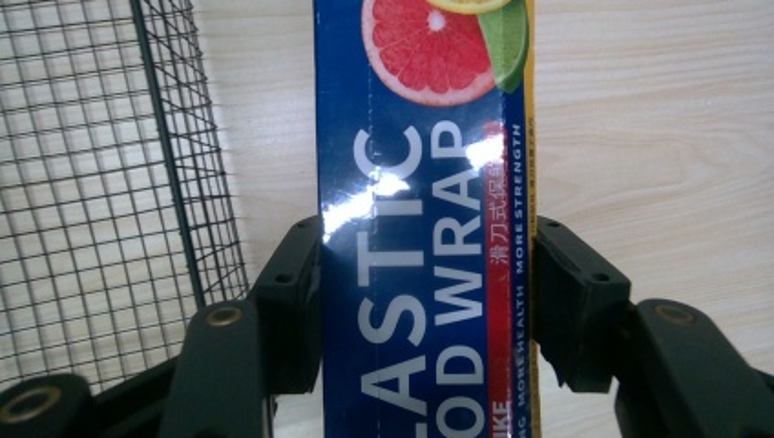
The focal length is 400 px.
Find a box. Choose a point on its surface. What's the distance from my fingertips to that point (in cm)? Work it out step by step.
Where the fingertips would meet: pixel (421, 245), depth ≈ 11.4 cm
Box: pixel (426, 119), depth ≈ 7.3 cm
Ahead = object depth - fingertip depth = 7.3 - 11.4 = -4.1 cm
Right of the fingertips ≈ -0.2 cm
Down from the fingertips ≈ -2.6 cm
Total distance = √(ahead² + right² + down²) = √((-4.1)² + (-0.2)² + (-2.6)²) = 4.9 cm
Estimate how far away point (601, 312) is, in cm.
6.7
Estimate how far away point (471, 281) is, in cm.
7.2
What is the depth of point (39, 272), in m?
0.220
